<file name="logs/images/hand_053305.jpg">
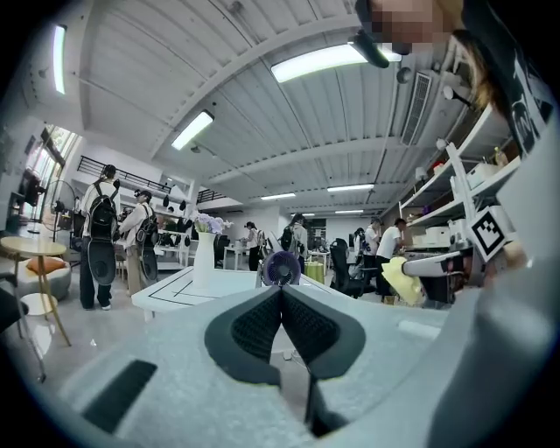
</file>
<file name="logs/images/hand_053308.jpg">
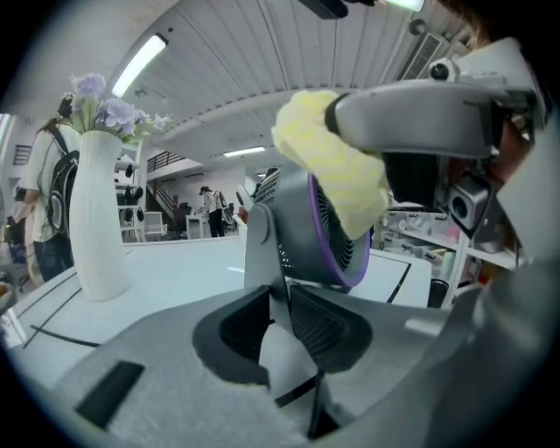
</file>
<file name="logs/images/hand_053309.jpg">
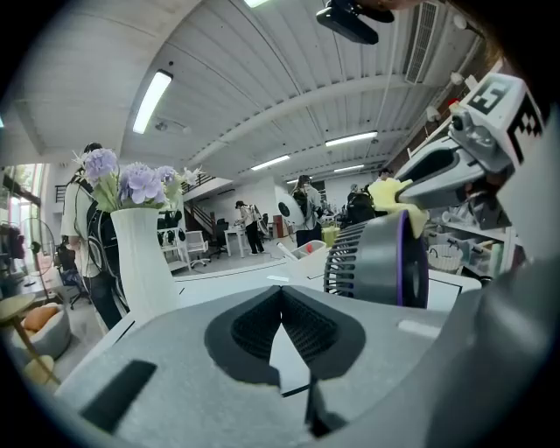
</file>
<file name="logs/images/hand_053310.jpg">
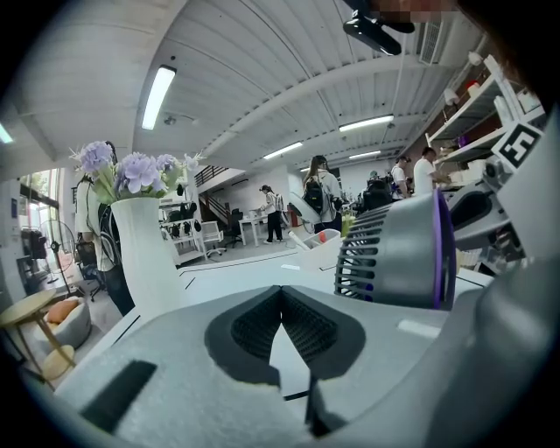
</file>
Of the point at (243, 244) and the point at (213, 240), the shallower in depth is the point at (213, 240).
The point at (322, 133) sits eleven feet from the camera.
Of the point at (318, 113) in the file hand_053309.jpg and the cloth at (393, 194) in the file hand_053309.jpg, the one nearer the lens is the cloth at (393, 194) in the file hand_053309.jpg.
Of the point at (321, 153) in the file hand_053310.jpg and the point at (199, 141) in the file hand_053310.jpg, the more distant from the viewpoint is the point at (321, 153) in the file hand_053310.jpg.
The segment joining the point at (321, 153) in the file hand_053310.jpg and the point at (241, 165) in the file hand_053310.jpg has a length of ten feet.
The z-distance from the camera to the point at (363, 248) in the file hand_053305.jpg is ten feet.
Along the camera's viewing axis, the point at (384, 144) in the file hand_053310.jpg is thirteen feet out.
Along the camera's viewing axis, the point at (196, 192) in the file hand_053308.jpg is fifteen feet out.
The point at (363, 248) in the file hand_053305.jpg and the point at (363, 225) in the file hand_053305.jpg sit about nine feet from each other.
